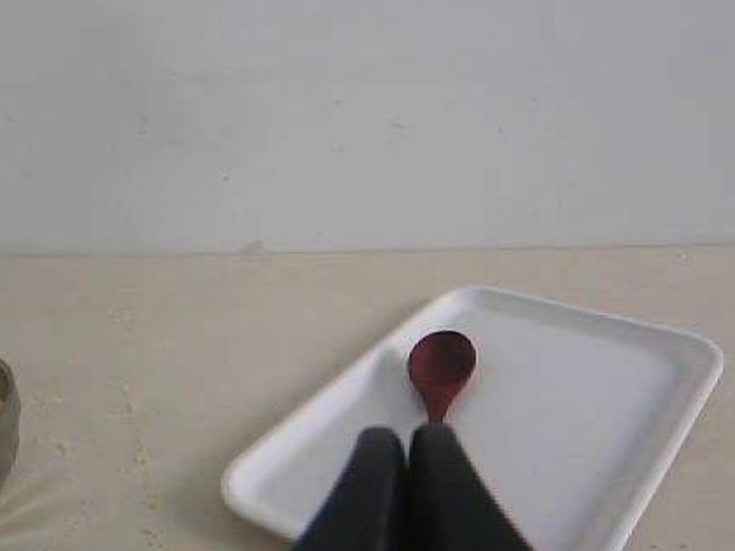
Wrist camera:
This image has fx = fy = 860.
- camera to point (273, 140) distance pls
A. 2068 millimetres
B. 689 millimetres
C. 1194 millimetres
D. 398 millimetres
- B.
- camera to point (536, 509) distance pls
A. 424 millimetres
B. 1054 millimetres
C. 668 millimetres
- A.
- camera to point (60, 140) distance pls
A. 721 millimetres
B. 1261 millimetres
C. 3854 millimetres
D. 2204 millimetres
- A.
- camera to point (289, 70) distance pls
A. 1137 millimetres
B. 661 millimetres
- B.
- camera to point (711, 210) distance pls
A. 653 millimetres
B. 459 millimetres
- A.
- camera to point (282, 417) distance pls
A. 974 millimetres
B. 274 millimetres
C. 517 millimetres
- C.
